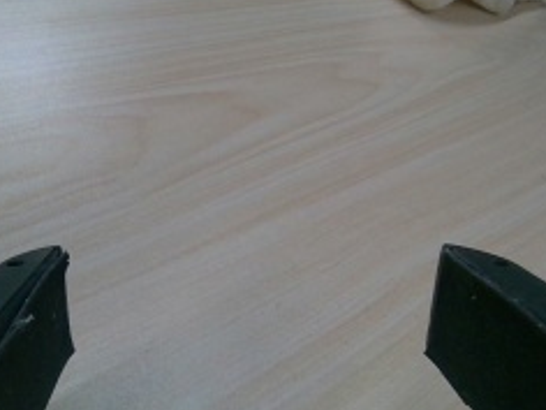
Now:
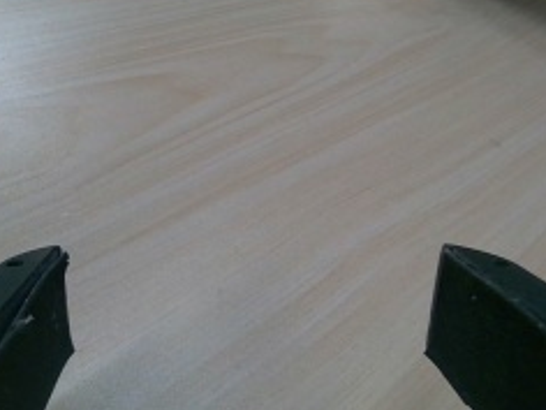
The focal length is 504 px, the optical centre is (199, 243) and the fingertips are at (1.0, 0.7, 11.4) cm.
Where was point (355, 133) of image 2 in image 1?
[409, 159]
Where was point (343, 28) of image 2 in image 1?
[399, 56]
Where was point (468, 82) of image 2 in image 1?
[522, 115]
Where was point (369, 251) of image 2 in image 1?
[420, 276]
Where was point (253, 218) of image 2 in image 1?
[309, 237]
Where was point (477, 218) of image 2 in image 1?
[529, 252]
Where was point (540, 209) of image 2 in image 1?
out of view
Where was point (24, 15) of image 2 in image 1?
[96, 27]
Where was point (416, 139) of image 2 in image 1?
[469, 169]
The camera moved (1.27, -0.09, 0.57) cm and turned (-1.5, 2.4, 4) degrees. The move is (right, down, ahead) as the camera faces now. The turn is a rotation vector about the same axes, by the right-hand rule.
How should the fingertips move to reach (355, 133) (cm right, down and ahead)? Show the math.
Same point in image 1: (409, 159)
Lens distortion: small
Without the rotation = (409, 159) rotated by (1.5, -2.4, -4) degrees = (379, 133)
Parallax in x = 379 - 355 = 24 px
Pixels from centre = 379 - 199 = 180 px
Depth = (focal length * move right - pixels from centre * move ahead) / parallax = (504 * 1.27 - 180 * 0.57) / 24 = (640.08 - 102.6) / 24 = 537.48 / 24 = 22.4 cm
Right of the camera = (x - centre x) * depth / focal length = (355 - 199) * 22.4 / 504 = 6.9 cm
Down from the camera = (y - centre y) * depth / focal length = (133 - 243) * 22.4 / 504 = -4.9 cm
Offset = (right, down, depth) - fingertips = (6.9, -4.9, 22.4) - (1.0, 0.7, 11.4) = (5.9, -5.6, 11.0) cm
If I closed now, would that point be between the fingertips? no
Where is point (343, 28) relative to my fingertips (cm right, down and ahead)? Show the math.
Same point in image 1: (399, 56)
Lens distortion: small
Without the rotation = (399, 56) rotated by (1.5, -2.4, -4) degrees = (363, 31)
Parallax in x = 363 - 343 = 20 px
Pixels from centre = 363 - 199 = 164 px
Depth = (focal length * move right - pixels from centre * move ahead) / parallax = (504 * 1.27 - 164 * 0.57) / 20 = (640.08 - 93.48) / 20 = 546.6 / 20 = 27.3 cm
Right of the camera = (x - centre x) * depth / focal length = (343 - 199) * 27.3 / 504 = 7.8 cm
Down from the camera = (y - centre y) * depth / focal length = (28 - 243) * 27.3 / 504 = -11.6 cm
Offset = (right, down, depth) - fingertips = (7.8, -11.6, 27.3) - (1.0, 0.7, 11.4) = (6.8, -12.3, 15.9) cm
If I closed now, would that point be between the fingertips? no
